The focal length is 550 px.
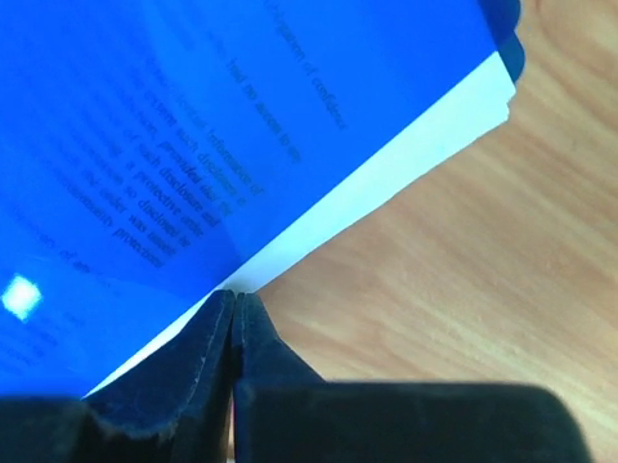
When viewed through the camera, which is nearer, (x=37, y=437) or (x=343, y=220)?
(x=37, y=437)

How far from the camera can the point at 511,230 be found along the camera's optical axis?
16.2 centimetres

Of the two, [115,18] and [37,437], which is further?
[115,18]

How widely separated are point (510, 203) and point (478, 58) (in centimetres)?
4.7

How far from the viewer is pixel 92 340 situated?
14.4 centimetres

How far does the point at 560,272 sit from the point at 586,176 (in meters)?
0.030

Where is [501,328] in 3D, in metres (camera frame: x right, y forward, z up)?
(0.059, 0.176, -0.030)

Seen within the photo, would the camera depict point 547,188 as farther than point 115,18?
Yes

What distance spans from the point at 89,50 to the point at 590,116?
127mm

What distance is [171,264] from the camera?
139 millimetres

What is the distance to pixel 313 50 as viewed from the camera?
0.393 feet

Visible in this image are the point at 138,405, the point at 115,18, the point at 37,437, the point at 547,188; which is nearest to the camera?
the point at 37,437

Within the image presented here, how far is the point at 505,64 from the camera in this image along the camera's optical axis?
0.131m

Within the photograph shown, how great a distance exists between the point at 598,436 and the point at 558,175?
10.7 cm

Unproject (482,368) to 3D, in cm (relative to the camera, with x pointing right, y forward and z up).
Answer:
(5.4, 18.1, -4.4)

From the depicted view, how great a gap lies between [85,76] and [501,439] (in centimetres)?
11.0

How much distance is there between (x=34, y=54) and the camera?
0.363 ft

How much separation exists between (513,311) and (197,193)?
0.104 metres

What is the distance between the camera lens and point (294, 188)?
0.136 meters

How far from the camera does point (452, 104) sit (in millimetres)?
133

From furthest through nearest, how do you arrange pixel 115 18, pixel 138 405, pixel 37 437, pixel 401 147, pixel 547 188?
pixel 547 188 → pixel 401 147 → pixel 115 18 → pixel 138 405 → pixel 37 437

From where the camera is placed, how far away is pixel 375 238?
15.3 centimetres

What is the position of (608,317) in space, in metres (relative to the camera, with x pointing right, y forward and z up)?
(0.094, 0.184, -0.027)
